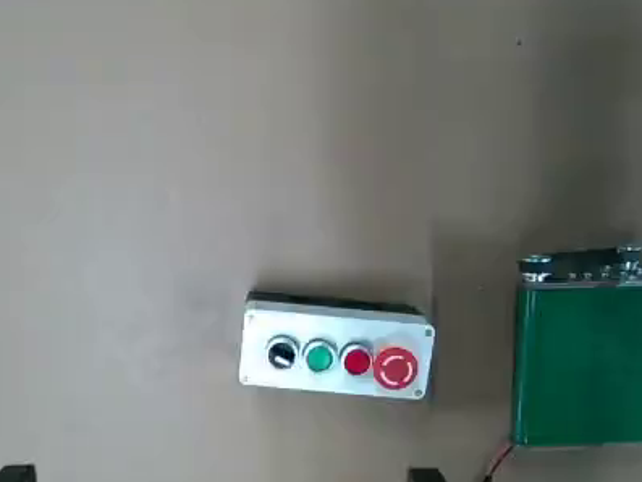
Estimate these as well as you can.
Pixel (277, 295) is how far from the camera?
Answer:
around 0.613 m
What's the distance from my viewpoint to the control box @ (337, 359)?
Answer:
around 0.554 m
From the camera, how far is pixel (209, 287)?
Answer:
around 0.607 m
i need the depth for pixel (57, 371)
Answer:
around 0.606 m
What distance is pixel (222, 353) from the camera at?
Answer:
around 0.620 m
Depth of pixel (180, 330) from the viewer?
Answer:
around 0.612 m
